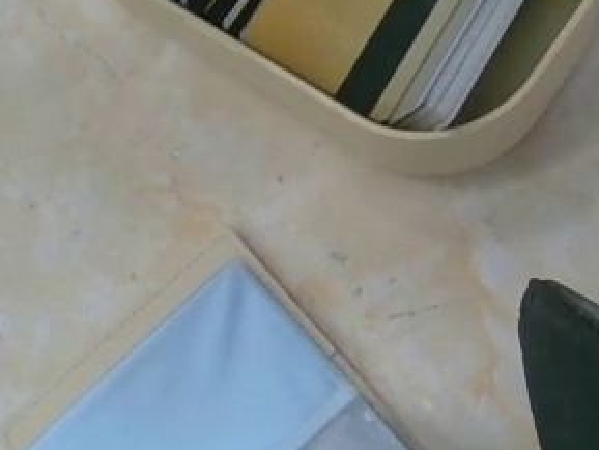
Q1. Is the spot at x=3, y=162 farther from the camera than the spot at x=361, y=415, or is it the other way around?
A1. the spot at x=3, y=162

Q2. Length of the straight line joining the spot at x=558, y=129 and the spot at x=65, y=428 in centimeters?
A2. 18.5 cm

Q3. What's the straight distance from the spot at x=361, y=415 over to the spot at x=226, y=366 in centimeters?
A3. 4.6 cm

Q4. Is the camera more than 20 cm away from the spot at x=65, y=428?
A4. yes

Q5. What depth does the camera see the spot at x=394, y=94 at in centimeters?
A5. 27.7 cm

